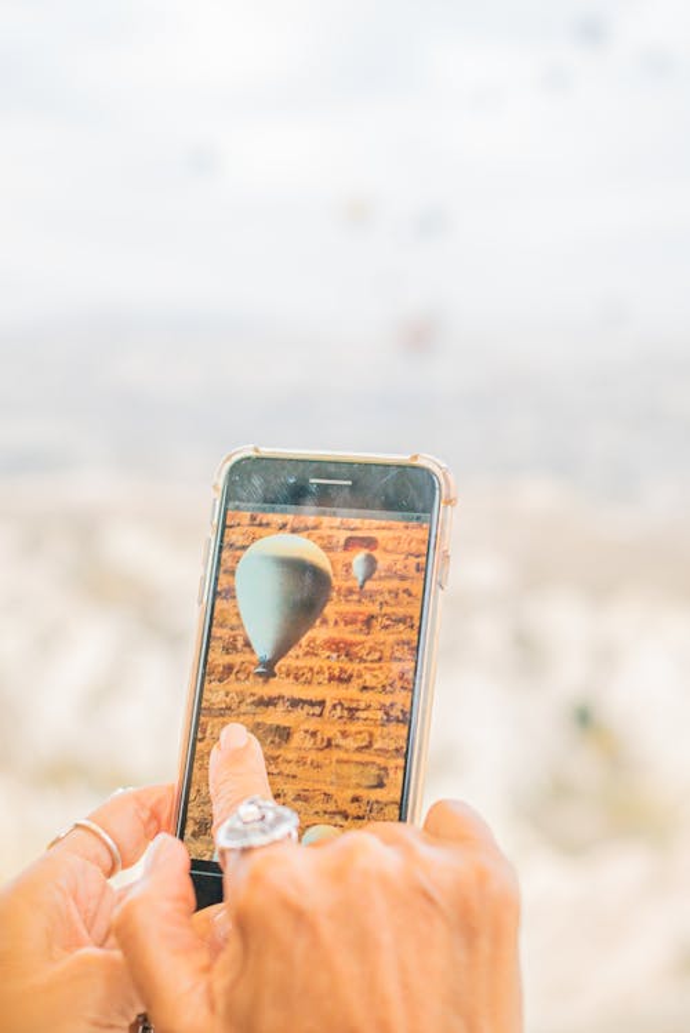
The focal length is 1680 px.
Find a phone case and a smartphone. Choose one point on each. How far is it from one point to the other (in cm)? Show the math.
Phone case: at (427, 617), depth ≈ 48.5 cm
Smartphone: at (318, 636), depth ≈ 48.7 cm
Gap in the image plane ≈ 3.2 cm
Depth gap = 48.7 - 48.5 = 0.2 cm
Distance = √(gap in the image plane² + depth gap²) = √(3.2² + 0.2²) = 3.2 cm
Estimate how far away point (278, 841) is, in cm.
39.9
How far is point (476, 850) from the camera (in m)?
0.40
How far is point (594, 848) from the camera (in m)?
0.65
